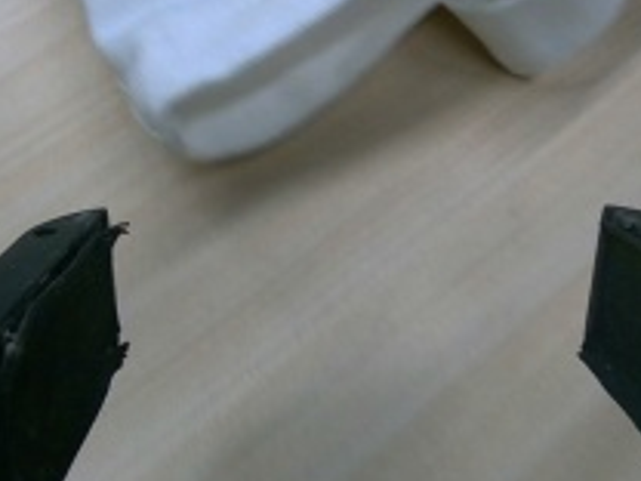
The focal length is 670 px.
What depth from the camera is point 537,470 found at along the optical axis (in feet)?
0.428

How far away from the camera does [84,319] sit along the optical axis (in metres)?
0.086

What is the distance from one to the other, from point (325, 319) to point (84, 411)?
0.069 metres

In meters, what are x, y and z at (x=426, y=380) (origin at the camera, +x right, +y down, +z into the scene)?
(0.022, 0.028, 0.139)

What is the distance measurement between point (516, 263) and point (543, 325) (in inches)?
0.58

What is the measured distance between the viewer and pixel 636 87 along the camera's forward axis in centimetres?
16.7

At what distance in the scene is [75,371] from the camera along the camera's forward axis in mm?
83

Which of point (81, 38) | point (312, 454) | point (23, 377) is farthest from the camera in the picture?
point (81, 38)

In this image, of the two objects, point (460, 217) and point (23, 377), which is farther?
point (460, 217)

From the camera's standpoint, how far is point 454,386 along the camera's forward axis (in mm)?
139

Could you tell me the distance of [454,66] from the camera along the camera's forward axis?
6.87 inches

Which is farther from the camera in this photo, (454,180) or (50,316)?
(454,180)

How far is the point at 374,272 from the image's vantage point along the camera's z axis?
0.151 metres

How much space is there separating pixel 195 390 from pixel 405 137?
0.255 ft

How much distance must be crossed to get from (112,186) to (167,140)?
0.062 feet

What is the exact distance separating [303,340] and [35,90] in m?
0.106

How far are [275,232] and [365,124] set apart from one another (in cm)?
3.7

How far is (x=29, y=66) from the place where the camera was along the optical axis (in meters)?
0.187

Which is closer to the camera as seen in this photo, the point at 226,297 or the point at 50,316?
the point at 50,316

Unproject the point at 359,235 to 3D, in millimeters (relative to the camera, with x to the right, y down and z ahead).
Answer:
(9, -1, 155)

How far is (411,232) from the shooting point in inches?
6.08

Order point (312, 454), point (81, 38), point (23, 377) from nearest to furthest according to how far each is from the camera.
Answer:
point (23, 377) < point (312, 454) < point (81, 38)

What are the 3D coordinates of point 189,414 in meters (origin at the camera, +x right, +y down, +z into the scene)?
(-0.027, 0.036, 0.141)
